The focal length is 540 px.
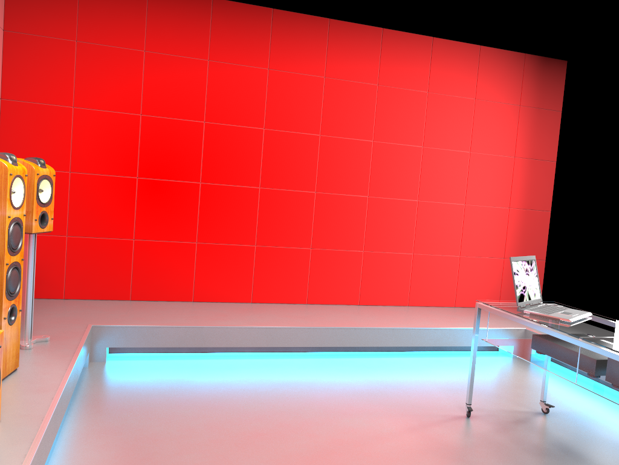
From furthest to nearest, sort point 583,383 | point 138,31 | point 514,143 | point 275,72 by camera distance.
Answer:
point 514,143
point 275,72
point 138,31
point 583,383

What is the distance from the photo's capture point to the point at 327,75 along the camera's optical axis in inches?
184

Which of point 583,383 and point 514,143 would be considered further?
point 514,143

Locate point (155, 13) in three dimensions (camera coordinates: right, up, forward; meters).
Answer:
(-1.22, 1.73, 4.23)

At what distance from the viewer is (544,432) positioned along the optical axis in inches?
118

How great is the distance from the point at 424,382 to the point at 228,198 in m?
2.14

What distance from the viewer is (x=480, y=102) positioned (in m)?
5.10

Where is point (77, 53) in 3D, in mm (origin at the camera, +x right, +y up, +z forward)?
(-1780, 1368, 4106)

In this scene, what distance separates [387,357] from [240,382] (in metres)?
1.33

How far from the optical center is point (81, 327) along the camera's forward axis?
349cm

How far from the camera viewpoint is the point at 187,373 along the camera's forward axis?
11.5 feet

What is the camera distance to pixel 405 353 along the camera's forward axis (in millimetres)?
4381

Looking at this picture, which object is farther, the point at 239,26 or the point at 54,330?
the point at 239,26

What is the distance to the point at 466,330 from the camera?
4349 millimetres

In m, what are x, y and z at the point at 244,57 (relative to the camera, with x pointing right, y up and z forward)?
(-0.54, 1.45, 4.46)

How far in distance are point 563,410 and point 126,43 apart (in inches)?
160

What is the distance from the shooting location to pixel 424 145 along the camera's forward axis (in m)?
4.98

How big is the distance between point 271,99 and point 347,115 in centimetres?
69

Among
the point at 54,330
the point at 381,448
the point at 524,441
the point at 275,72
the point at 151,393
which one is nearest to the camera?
the point at 381,448

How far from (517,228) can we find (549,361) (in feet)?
9.37

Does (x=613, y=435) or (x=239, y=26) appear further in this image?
(x=239, y=26)

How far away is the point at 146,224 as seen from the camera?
14.3 feet

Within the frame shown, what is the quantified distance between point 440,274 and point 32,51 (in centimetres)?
393
